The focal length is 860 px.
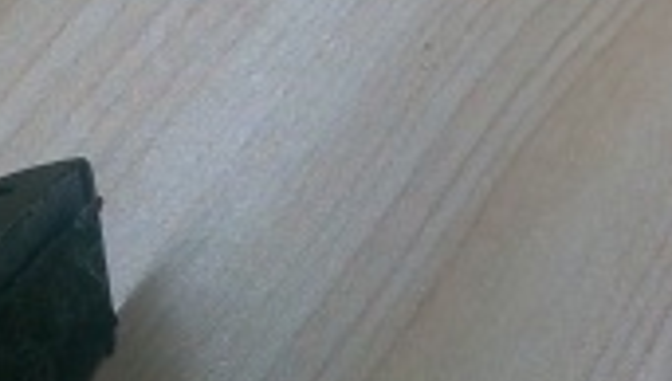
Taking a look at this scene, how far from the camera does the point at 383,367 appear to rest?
97mm

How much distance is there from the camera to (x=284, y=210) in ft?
0.351

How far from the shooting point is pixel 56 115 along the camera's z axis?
0.379ft

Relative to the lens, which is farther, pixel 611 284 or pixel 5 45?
pixel 5 45

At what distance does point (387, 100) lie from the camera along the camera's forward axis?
0.371 feet

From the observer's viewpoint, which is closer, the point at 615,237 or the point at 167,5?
the point at 615,237

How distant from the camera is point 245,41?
0.119 metres

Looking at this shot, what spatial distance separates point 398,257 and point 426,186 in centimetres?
1.0

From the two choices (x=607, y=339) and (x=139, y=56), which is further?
(x=139, y=56)

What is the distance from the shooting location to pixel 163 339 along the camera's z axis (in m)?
0.101

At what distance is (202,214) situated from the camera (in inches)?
4.24

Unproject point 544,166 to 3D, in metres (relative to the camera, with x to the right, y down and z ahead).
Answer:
(0.027, -0.003, 0.107)

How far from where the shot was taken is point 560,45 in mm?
115

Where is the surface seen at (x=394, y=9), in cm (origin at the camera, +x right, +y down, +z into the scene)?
(0.8, -2.5, 12.0)

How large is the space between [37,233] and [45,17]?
0.052 m

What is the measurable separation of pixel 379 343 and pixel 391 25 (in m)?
0.045

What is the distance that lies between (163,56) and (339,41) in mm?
24

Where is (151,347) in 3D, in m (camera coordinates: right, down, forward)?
(-0.021, 0.018, 0.100)

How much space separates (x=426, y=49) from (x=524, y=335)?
0.042 metres

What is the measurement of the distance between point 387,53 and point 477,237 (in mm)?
29

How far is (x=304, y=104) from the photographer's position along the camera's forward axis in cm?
11.4
